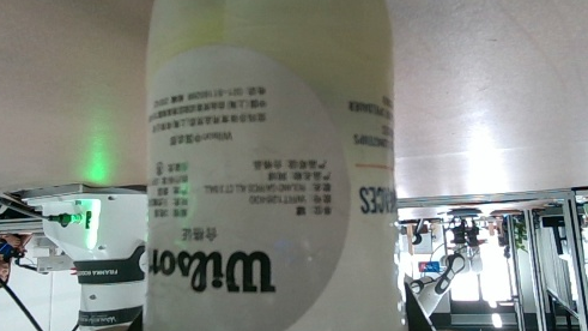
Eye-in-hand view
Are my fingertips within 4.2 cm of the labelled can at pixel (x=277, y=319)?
Nope
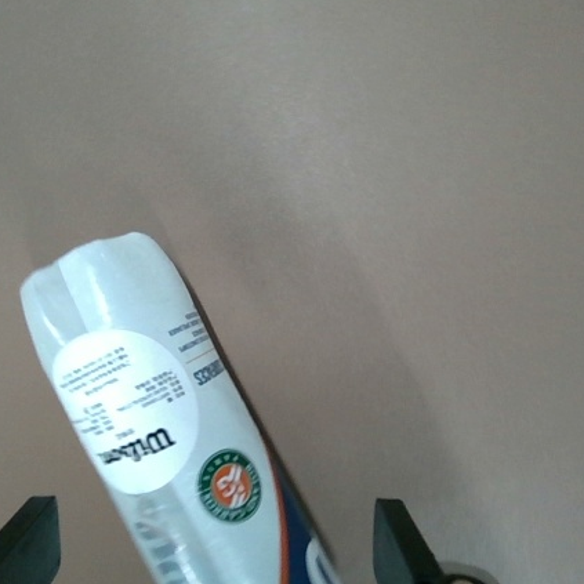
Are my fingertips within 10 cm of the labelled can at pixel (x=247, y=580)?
Yep
